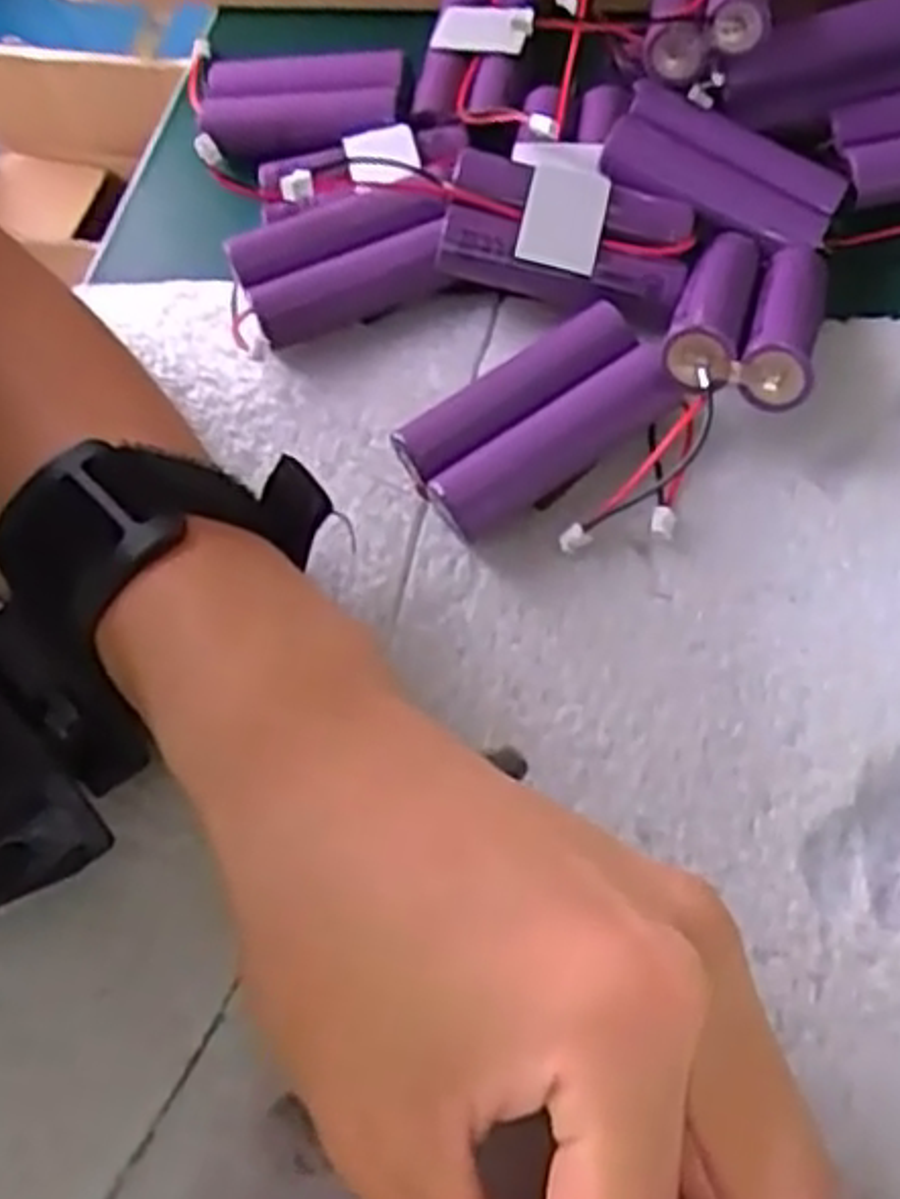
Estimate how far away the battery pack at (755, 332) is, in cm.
30.6
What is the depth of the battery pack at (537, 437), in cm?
29.7
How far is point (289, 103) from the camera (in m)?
0.379
